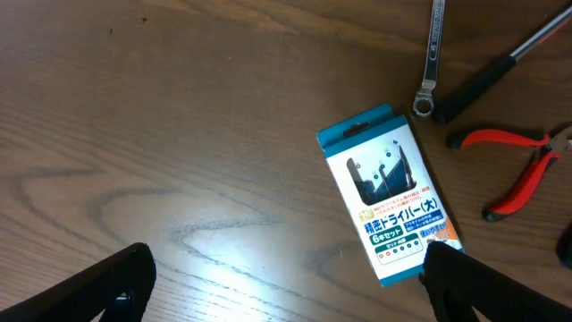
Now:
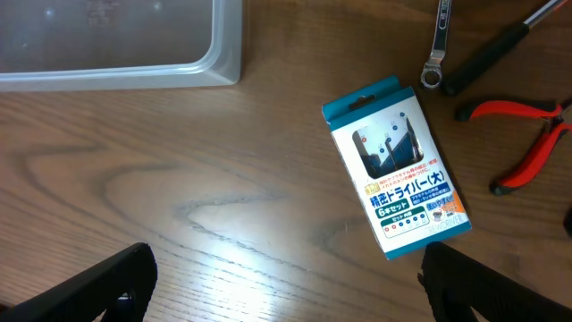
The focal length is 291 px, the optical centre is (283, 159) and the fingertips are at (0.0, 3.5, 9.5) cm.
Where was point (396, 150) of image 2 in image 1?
[389, 177]
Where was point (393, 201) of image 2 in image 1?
[387, 228]
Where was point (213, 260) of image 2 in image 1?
[208, 285]
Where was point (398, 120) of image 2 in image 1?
[391, 147]
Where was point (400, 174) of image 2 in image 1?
[394, 201]
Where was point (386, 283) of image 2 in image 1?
[381, 309]
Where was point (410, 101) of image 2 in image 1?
[403, 129]
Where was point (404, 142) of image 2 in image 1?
[397, 169]
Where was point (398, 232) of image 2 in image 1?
[392, 258]
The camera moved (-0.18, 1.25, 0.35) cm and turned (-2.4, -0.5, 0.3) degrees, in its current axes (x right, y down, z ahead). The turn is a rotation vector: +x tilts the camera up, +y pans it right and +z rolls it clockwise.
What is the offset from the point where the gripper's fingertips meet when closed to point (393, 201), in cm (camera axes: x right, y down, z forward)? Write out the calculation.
Same point in image 1: (387, 228)
Lens distortion: small
Corrected for the turn = (387, 228) rotated by (2.4, 0.5, -0.3) degrees = (389, 215)
Shift in y = 215 − 201 = 14 px
Pixels from centre = 215 − 159 = 56 px
Depth = (focal length × move down − pixels from centre × move ahead) ÷ shift = (291 × 1.25 − 56 × 0.35) ÷ 14 = (363.75 − 19.6) ÷ 14 = 344.15 ÷ 14 = 24.6 cm
Right of the camera = (x − centre x) × depth ÷ focal length = (393 − 283) × 24.6 ÷ 291 = 9.3 cm
Down from the camera = (y − centre y) × depth ÷ focal length = (201 − 159) × 24.6 ÷ 291 = 3.6 cm
Offset = (right, down, depth) − fingertips = (9.3, 3.6, 24.6) − (0.0, 3.5, 9.5) = (9.3, 0.1, 15.1) cm
Would the fingertips close on that exact spot? no
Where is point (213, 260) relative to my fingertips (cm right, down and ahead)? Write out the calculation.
Same point in image 1: (208, 285)
Lens distortion: small
Corrected for the turn = (208, 285) rotated by (2.4, 0.5, -0.3) degrees = (213, 271)
Shift in y = 271 − 260 = 11 px
Pixels from centre = 271 − 159 = 112 px
Depth = (focal length × move down − pixels from centre × move ahead) ÷ shift = (291 × 1.25 − 112 × 0.35) ÷ 11 = (363.75 − 39.2) ÷ 11 = 324.55 ÷ 11 = 29.5 cm
Right of the camera = (x − centre x) × depth ÷ focal length = (213 − 283) × 29.5 ÷ 291 = -7.1 cm
Down from the camera = (y − centre y) × depth ÷ focal length = (260 − 159) × 29.5 ÷ 291 = 10.2 cm
Offset = (right, down, depth) − fingertips = (-7.1, 10.2, 29.5) − (0.0, 3.5, 9.5) = (-7.1, 6.7, 20.0) cm
Would the fingertips close on that exact spot? no
